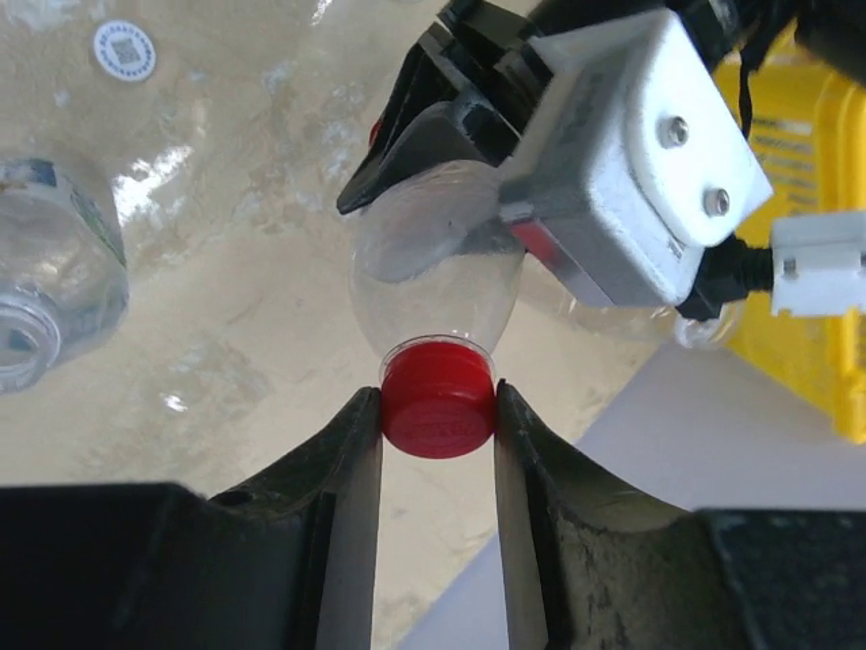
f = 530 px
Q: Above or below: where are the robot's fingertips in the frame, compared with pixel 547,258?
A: In the frame, the robot's fingertips are below pixel 547,258.
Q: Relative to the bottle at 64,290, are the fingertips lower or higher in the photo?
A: The fingertips are lower in the photo.
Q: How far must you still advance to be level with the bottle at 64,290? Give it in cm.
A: Around 4.9 centimeters forward.
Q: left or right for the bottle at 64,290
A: Confirmed: left.
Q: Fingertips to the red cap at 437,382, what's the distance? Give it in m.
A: I estimate 0.012 meters.
